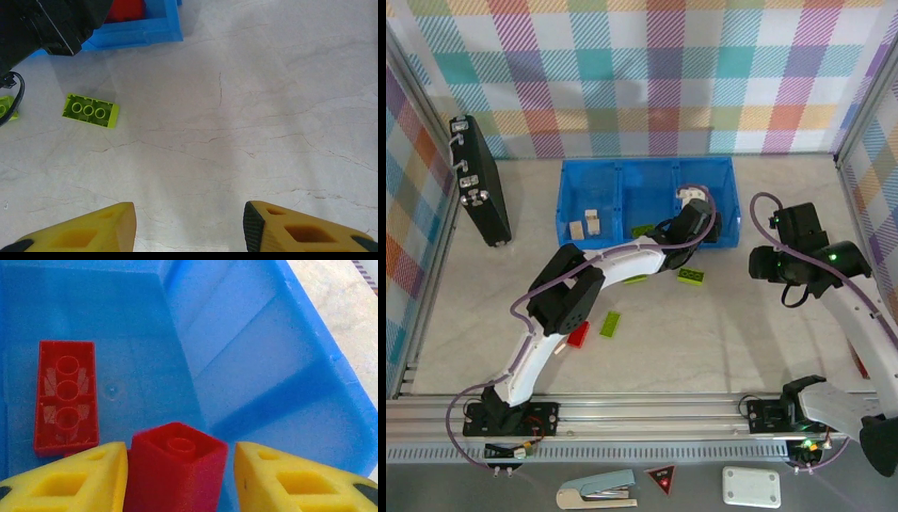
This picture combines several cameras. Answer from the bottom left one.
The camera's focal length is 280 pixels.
The along-axis distance from the fingertips to the longer red brick near (66,398) works out to 65 mm.
The left/right gap between the gripper fingers and the blue tray near (267,344) measures 46 mm right.
Measured left/right from the fingertips, the small red brick near (176,475) sits 1 mm left.
The side-to-side move that centers the gripper on the longer red brick near (66,398) is 65 mm left.
